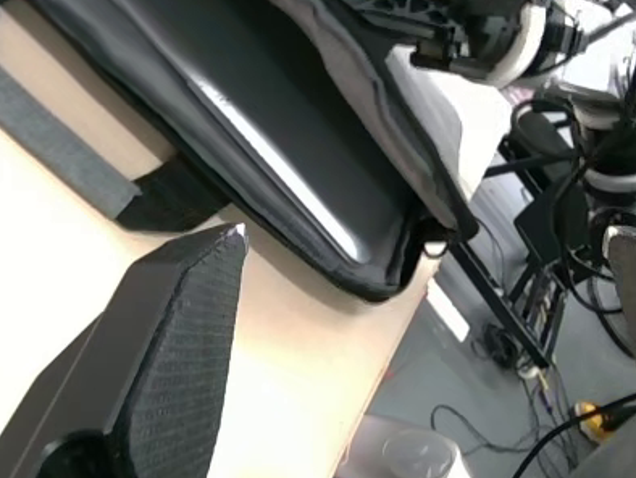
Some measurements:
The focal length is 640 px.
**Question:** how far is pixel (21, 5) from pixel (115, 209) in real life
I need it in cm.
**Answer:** 10.4 centimeters.

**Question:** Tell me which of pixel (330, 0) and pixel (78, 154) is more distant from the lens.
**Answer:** Pixel (330, 0).

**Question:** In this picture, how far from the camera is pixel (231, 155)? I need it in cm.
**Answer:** 29.7 centimeters.

